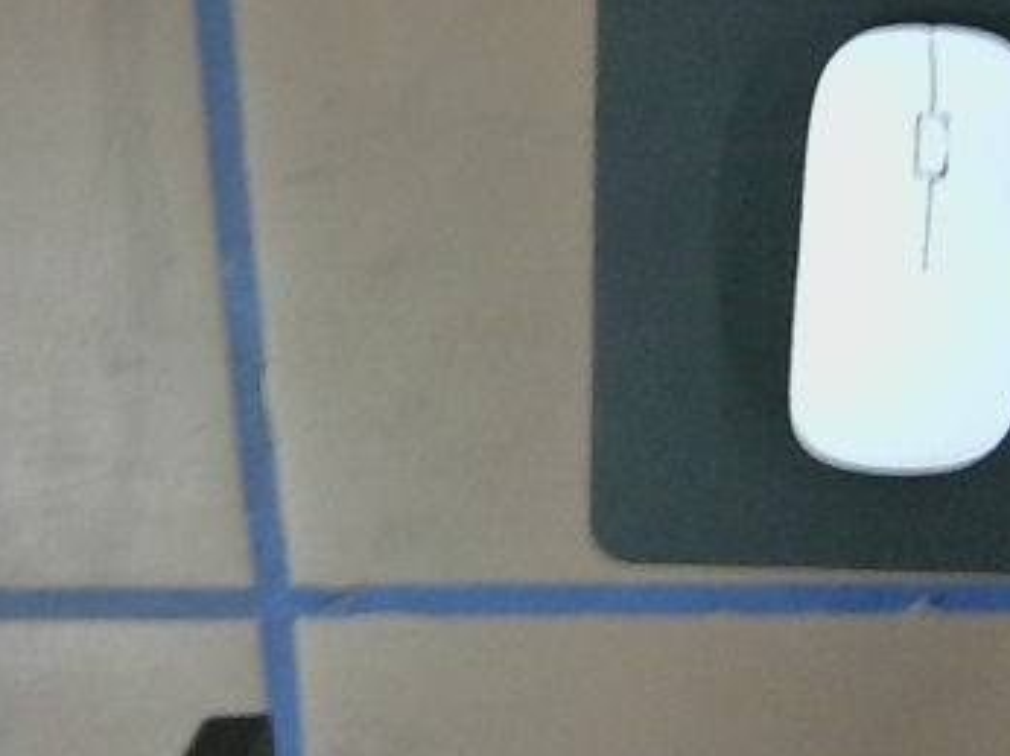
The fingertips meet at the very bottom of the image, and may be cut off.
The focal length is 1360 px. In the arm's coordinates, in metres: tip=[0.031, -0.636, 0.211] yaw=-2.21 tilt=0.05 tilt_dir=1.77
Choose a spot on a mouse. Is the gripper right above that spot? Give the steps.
Mouse: at (920, 249)
Where the gripper would land: (655, 356)
Gap right in the picture ≈ 0.063 m
Gap up in the picture ≈ 0.031 m
Picture right, in the arm's axes = (cos(yaw), sin(yaw)) = (cos(-2.21), sin(-2.21)) = (-0.597, -0.803)
Picture up, in the arm's axes = (-sin(yaw), cos(yaw)) = (0.803, -0.597)
Move = gap right · picture right + gap up · picture up = 0.063 · (-0.597, -0.803) + 0.031 · (0.803, -0.597) = (-0.013, -0.069) m
Target = tip + move = (0.031, -0.636) + (-0.013, -0.069) = (0.018, -0.705) m
Distance to move = √((-0.013)² + (-0.069)²) = 0.070 m
Lined up (within 0.02 m)? 0.070 ≥ 0.02, so no
